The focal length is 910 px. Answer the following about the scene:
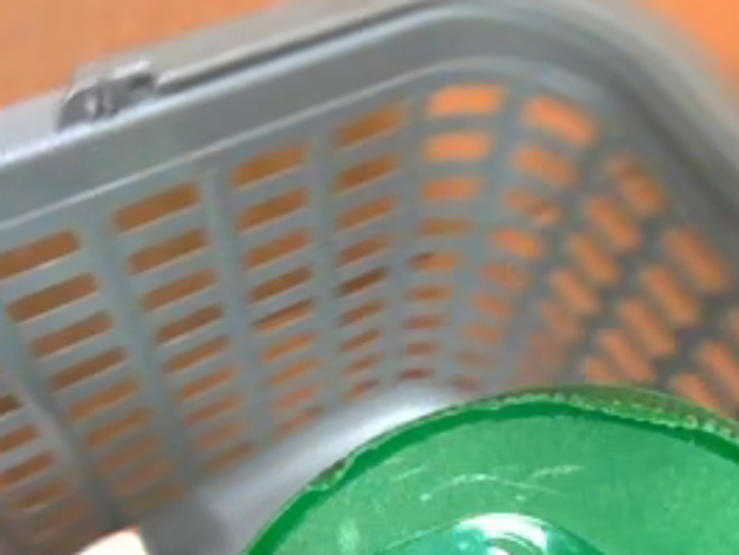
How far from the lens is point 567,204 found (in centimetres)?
32.8

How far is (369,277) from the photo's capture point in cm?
38.0

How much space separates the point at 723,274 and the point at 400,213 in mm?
125

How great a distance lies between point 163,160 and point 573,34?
12.8 cm

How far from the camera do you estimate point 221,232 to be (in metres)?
0.305

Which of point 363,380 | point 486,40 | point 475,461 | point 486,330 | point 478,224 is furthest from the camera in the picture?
point 363,380

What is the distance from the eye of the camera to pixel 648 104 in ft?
0.892

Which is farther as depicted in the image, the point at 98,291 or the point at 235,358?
the point at 235,358

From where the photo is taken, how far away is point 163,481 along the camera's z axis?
422 mm

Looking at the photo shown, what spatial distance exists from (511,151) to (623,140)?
0.046 m

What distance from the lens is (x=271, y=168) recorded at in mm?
299

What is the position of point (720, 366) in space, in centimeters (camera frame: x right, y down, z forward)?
(12.0, 3.1, 29.5)

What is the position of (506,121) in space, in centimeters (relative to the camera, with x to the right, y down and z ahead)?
(4.8, -5.4, 31.2)

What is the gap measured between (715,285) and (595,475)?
0.226m

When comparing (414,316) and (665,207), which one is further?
(414,316)

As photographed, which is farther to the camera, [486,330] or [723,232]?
[486,330]

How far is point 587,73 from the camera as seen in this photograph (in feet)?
0.933

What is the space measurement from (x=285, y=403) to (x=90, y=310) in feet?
0.462

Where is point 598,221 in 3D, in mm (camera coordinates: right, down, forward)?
(83, -20, 320)

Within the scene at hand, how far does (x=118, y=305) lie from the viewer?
309 mm

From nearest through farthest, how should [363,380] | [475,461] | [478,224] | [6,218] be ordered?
[475,461] → [6,218] → [478,224] → [363,380]

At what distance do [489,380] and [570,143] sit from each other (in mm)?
170

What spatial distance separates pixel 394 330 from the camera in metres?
0.422
